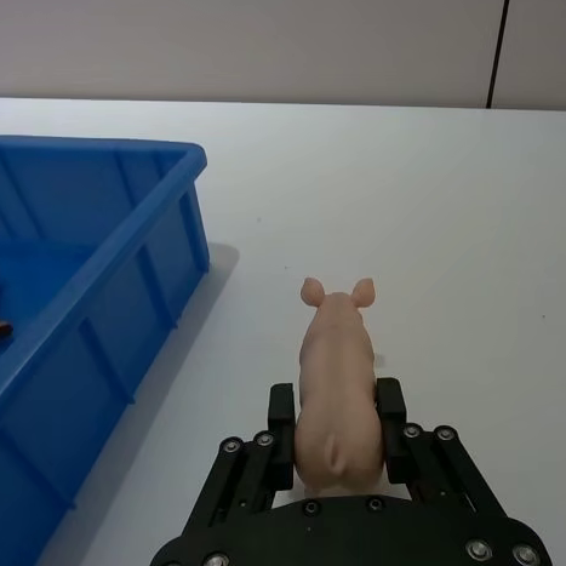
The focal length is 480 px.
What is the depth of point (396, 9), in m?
0.431
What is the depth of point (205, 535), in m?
0.104
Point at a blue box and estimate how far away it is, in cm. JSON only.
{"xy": [70, 148], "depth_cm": 26.5}
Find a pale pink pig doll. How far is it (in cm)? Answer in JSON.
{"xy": [336, 370], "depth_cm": 16.2}
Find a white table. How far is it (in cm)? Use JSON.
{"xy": [542, 226], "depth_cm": 30.8}
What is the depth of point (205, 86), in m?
0.506
